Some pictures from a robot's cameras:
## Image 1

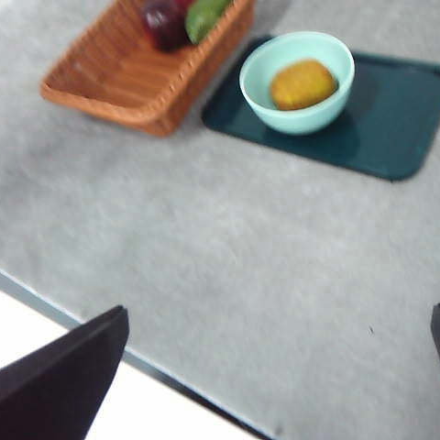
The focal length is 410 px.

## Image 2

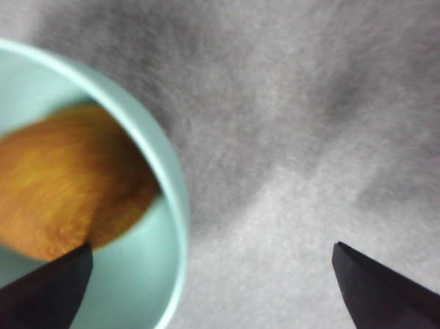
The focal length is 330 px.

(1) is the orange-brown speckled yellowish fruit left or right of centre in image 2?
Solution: left
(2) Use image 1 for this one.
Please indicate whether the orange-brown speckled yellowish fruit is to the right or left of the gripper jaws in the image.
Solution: right
